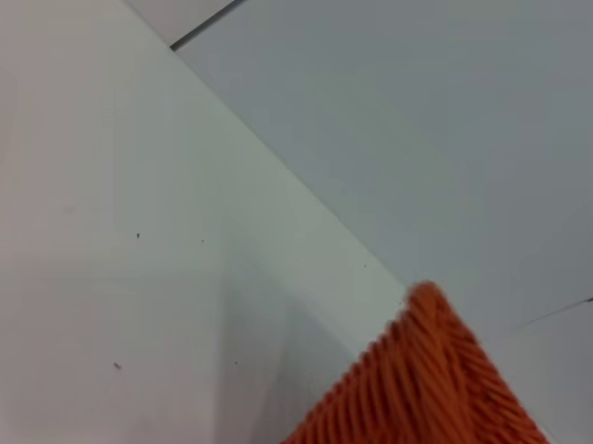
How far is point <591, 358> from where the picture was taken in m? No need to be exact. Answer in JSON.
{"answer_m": 0.64}

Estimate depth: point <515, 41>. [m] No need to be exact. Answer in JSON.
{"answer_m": 0.38}

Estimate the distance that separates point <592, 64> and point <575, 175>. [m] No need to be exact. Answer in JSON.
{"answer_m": 0.09}

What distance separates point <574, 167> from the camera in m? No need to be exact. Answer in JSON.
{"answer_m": 0.46}

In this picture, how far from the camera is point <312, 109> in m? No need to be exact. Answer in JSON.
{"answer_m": 0.42}

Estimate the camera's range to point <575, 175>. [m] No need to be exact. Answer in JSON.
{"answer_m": 0.46}

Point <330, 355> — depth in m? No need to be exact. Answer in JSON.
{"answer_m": 0.39}

